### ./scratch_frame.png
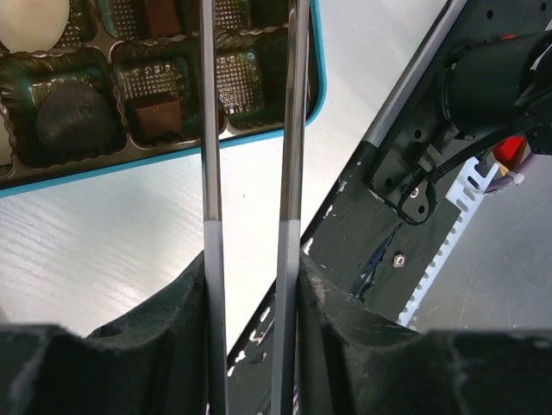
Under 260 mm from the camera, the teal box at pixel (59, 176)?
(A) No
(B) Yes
B
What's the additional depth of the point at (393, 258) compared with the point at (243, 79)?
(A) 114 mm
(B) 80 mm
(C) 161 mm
B
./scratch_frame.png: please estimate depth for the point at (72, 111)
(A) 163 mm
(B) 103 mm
A
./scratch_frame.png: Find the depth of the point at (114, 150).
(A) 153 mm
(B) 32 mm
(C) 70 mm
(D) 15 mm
A
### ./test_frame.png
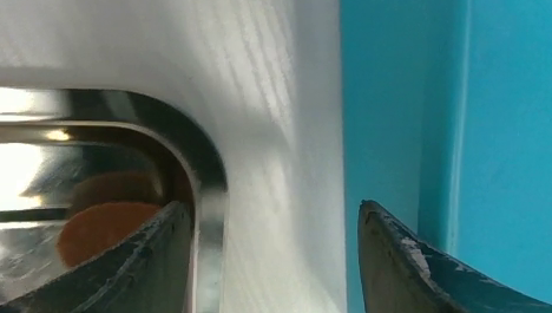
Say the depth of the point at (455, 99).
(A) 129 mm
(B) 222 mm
A
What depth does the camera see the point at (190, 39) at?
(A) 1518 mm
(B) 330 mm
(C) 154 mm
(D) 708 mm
C
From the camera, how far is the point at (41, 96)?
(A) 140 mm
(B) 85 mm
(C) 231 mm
A
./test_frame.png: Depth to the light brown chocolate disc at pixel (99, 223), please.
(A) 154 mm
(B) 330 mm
A
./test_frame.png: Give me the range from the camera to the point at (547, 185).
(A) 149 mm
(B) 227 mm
A
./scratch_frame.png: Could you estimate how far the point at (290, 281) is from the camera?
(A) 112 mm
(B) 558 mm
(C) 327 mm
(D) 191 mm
A
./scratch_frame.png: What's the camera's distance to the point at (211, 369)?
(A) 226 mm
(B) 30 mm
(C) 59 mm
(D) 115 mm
D
